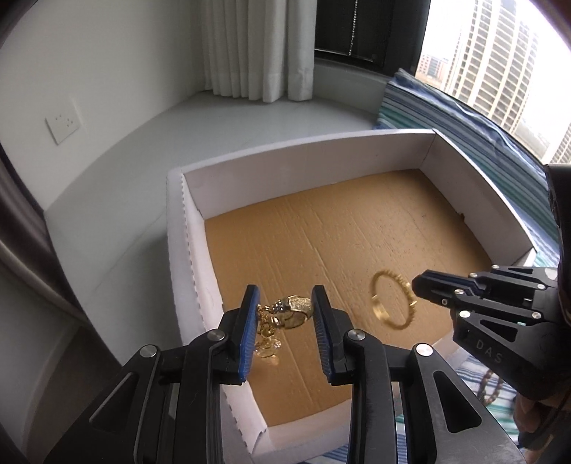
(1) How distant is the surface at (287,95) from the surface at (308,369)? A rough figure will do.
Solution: 76 cm
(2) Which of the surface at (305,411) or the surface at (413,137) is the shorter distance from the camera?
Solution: the surface at (305,411)
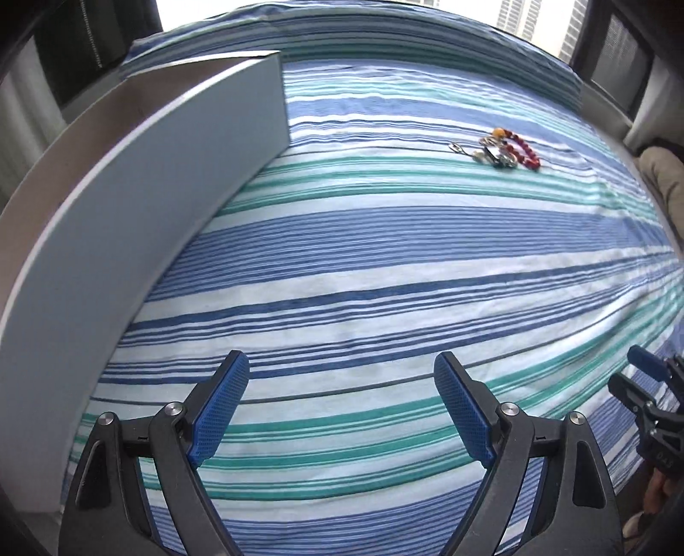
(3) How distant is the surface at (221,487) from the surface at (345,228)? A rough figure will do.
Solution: 21 cm
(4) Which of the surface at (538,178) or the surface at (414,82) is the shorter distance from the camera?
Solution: the surface at (538,178)
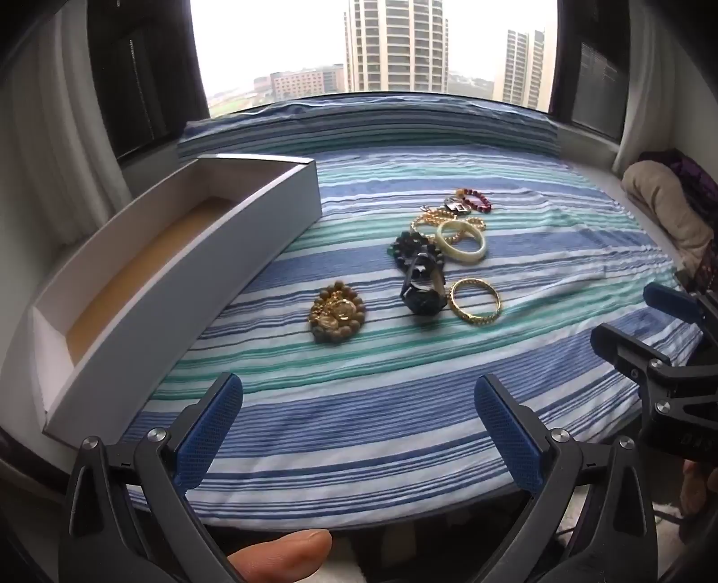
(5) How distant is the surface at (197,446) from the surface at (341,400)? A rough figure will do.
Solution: 20 cm
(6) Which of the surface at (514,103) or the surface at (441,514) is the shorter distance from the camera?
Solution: the surface at (441,514)
